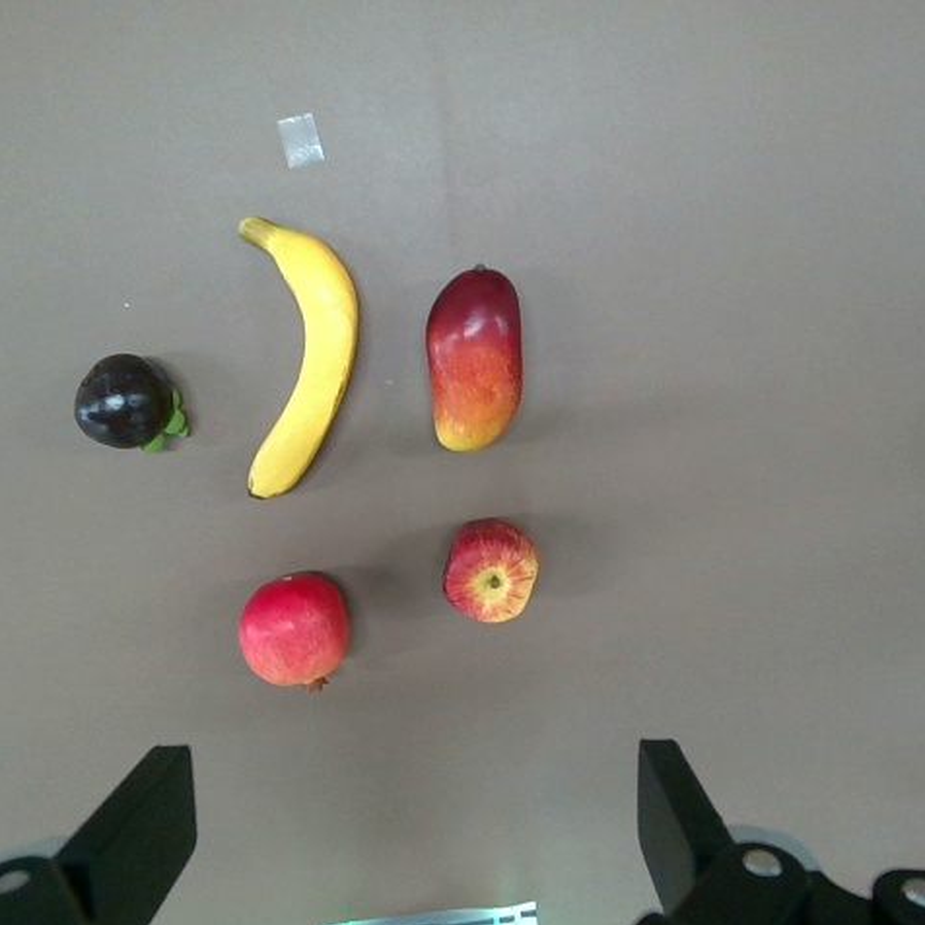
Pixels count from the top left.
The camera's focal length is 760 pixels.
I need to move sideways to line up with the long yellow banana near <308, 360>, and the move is 9.7 centimeters left.
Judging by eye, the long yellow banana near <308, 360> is 50.0 centimeters from the camera.
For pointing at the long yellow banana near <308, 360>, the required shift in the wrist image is up.
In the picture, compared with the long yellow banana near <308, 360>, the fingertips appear lower.
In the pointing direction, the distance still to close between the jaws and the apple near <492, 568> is 35.2 centimeters.
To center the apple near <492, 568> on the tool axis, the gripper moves 2.6 centimeters right and 3.3 centimeters down.
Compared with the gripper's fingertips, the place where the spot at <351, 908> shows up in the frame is lower.
